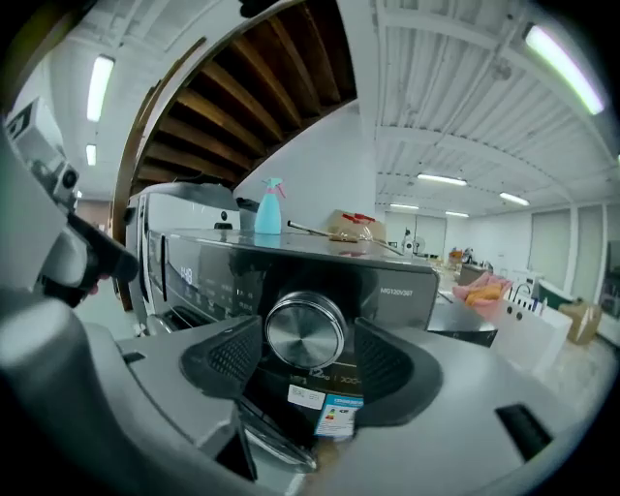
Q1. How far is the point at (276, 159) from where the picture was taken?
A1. 1655mm

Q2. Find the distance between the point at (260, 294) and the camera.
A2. 126mm

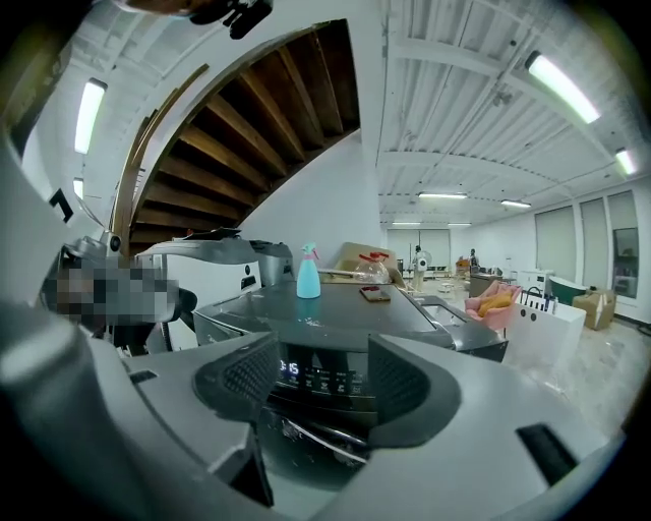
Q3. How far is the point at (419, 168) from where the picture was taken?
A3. 2469mm

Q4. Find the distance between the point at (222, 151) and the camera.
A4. 1008mm

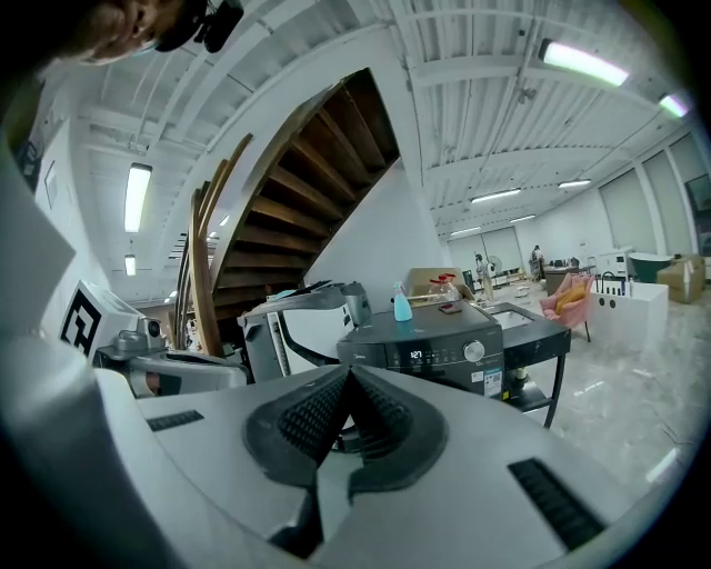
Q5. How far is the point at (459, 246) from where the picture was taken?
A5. 5488mm

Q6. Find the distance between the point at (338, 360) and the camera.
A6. 847mm

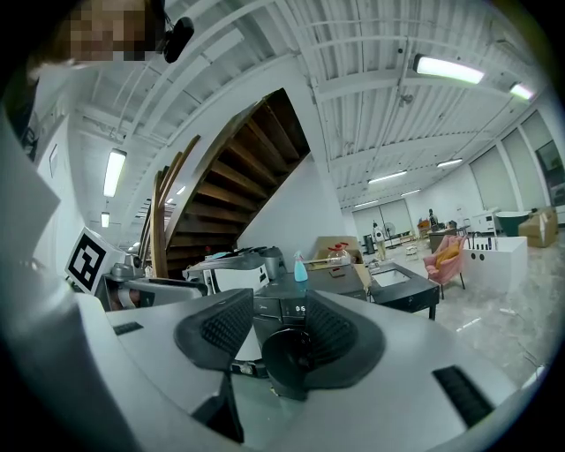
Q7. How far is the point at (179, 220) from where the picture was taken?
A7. 1272mm

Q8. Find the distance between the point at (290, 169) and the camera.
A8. 2150mm

